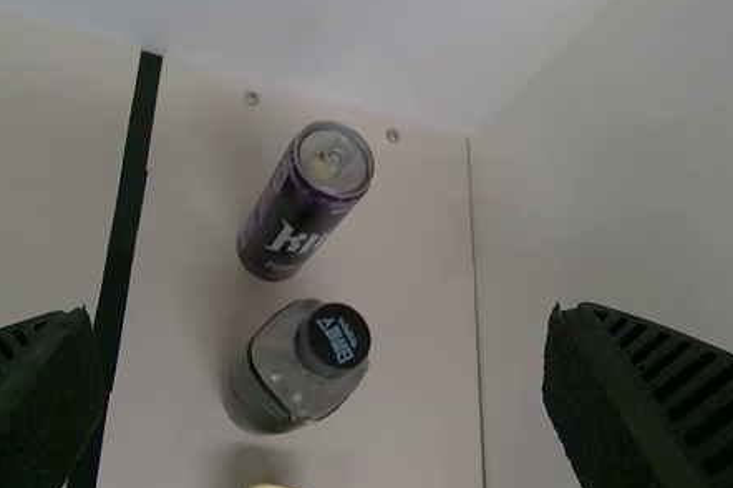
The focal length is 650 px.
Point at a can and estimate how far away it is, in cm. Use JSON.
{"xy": [322, 176], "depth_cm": 40.7}
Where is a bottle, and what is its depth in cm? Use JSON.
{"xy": [299, 367], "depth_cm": 36.5}
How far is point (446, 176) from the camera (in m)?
0.645
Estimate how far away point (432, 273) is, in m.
0.598
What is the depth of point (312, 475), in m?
0.490
